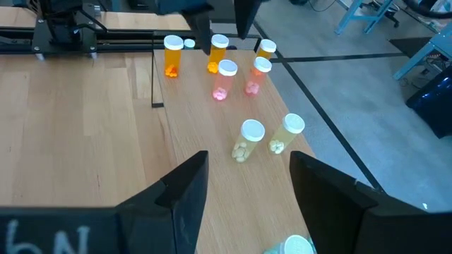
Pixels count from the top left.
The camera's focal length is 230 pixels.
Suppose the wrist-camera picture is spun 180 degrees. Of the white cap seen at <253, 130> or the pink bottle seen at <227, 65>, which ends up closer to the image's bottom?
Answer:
the pink bottle
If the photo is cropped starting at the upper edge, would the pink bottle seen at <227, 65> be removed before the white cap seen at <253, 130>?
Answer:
yes
